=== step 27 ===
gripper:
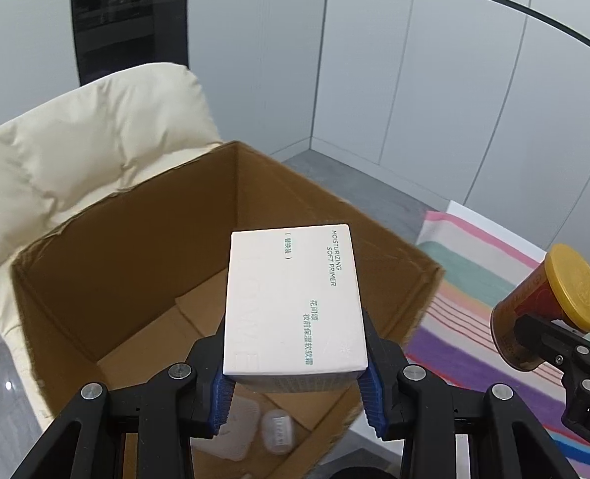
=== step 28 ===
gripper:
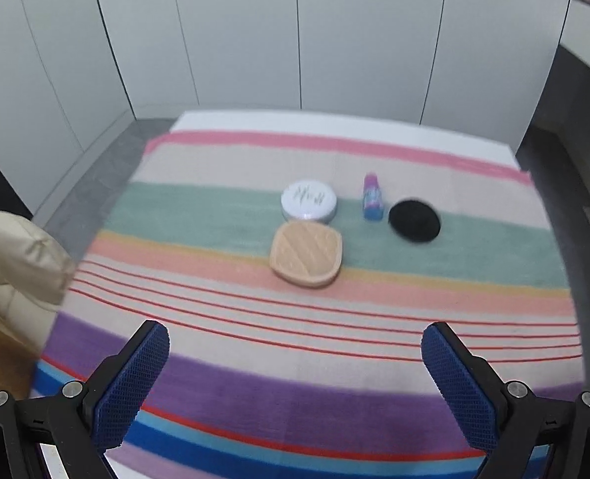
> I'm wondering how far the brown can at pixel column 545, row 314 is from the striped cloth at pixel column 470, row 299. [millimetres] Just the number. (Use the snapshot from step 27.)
353
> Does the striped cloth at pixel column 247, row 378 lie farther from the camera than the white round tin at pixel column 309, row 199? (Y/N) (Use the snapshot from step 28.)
N
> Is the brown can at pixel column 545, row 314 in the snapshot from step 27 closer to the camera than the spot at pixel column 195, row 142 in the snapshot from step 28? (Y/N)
Y
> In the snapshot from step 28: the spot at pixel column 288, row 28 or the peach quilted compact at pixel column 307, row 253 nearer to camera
peach quilted compact at pixel column 307, row 253
